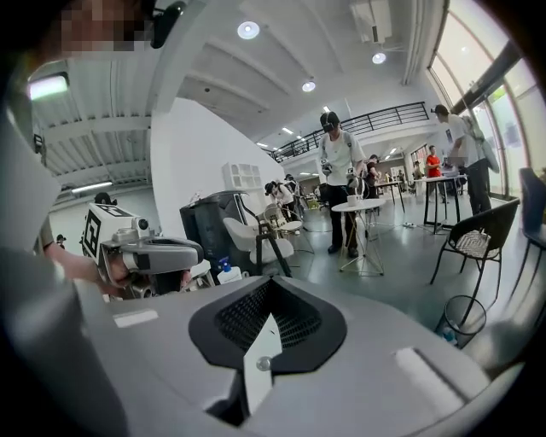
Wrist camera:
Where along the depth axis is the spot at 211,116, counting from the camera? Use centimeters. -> 251.9
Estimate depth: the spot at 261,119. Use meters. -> 5.663
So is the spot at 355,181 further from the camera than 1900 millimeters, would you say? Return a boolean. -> False
